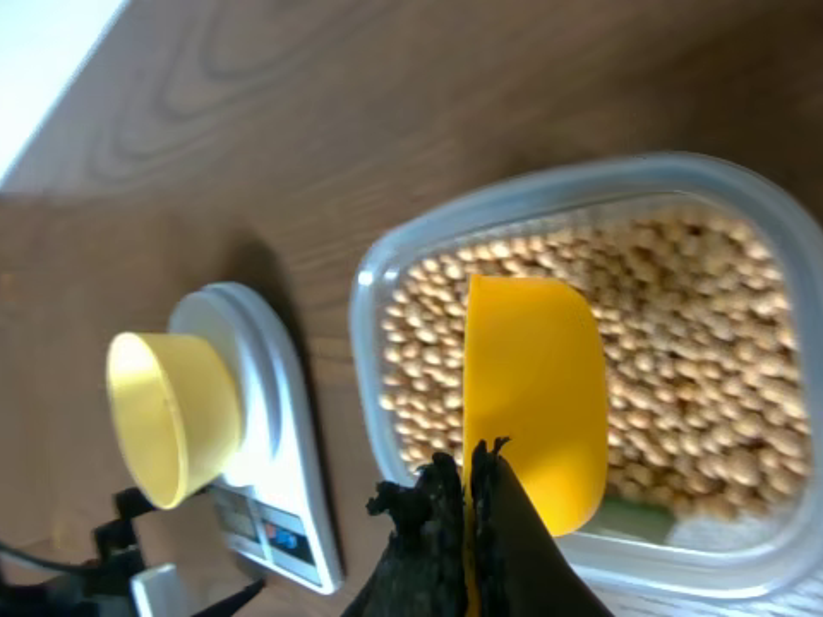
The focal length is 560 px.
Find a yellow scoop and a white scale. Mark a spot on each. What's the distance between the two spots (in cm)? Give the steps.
Yellow scoop: pixel (551, 413), depth ≈ 11.5 cm
White scale: pixel (270, 494), depth ≈ 39.7 cm
Difference across the image ≈ 18.7 cm
Depth difference = 39.7 − 11.5 = 28.2 cm
Distance = √(difference across the image² + depth difference²) = √(18.7² + 28.2²) = 33.8 cm
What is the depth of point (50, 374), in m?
0.86
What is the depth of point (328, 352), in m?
0.36
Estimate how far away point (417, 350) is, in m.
0.21
